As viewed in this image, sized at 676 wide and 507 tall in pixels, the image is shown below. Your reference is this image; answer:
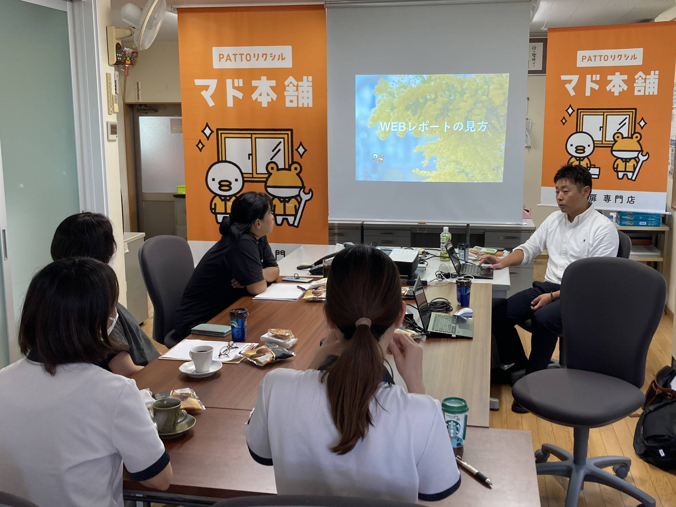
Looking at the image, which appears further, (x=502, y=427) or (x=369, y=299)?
(x=502, y=427)

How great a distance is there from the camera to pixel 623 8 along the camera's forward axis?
5414mm

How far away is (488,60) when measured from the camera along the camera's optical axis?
489cm

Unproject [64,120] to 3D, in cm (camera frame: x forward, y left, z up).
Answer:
(425, 177, 86)

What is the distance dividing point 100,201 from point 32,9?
1.23m

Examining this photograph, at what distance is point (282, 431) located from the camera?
1.35 m

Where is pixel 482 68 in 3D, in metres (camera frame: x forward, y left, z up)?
(4.91, -1.12, 1.43)

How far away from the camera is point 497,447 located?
176 centimetres

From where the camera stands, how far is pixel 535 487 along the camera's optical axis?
1575 millimetres

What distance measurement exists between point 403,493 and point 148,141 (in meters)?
7.35

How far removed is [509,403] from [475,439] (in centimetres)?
216

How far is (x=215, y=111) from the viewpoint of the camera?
5348 mm

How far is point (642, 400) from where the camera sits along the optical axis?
2.56 meters

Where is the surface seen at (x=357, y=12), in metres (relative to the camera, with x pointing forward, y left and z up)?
(5.02, -0.15, 1.88)

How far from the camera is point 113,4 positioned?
5.42m

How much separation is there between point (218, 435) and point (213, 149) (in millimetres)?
3878

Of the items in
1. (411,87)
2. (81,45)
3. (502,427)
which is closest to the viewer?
(502,427)

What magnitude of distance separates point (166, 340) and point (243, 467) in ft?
5.83

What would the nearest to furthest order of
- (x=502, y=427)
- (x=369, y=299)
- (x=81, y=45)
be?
(x=369, y=299), (x=502, y=427), (x=81, y=45)

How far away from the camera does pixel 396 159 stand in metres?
5.21

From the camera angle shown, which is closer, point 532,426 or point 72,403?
point 72,403

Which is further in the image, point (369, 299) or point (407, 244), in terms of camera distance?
point (407, 244)

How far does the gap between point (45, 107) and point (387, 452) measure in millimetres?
3590
